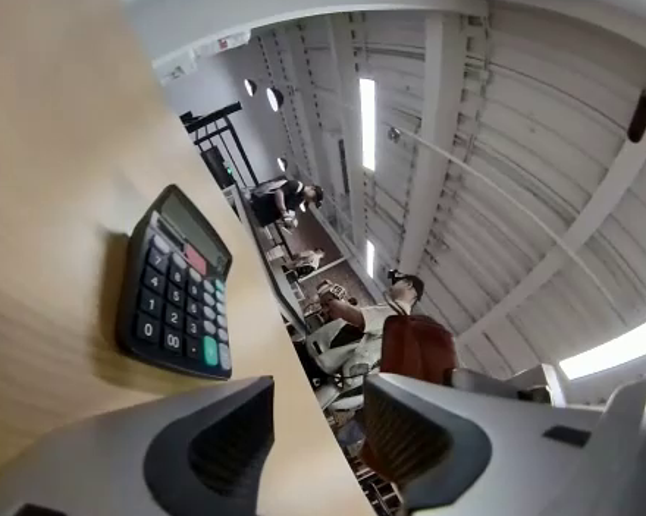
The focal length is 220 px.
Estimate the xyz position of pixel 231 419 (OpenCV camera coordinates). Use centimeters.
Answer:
(-3.4, 6.1, 6.7)

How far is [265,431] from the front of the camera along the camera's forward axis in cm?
9.3

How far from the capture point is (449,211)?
9.028ft

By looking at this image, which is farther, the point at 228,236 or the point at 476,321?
the point at 476,321

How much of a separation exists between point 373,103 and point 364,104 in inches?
6.42

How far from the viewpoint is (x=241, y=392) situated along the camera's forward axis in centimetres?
8.4

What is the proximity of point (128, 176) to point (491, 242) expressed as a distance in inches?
120.65

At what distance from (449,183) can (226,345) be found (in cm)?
309.0

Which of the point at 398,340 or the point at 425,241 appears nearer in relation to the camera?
the point at 398,340

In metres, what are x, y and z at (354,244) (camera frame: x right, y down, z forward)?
(0.712, -0.317, 4.915)

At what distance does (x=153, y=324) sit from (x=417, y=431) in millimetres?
147

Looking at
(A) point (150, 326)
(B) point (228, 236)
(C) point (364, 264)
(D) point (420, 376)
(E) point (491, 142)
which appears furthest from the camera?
(C) point (364, 264)

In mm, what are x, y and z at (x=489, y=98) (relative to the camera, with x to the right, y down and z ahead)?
(1533, -1471, 1489)

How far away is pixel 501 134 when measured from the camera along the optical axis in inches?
62.59

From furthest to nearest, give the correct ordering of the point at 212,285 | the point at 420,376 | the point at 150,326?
1. the point at 212,285
2. the point at 420,376
3. the point at 150,326

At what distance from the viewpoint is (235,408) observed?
71mm

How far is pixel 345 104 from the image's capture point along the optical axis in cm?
322.3

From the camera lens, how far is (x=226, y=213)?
2.071ft

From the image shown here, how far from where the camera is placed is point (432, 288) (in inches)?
150.83

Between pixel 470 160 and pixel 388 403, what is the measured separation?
9.260 feet

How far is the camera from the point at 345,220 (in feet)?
15.784

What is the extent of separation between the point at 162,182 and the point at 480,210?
2928 millimetres

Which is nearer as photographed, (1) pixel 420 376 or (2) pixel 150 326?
(2) pixel 150 326
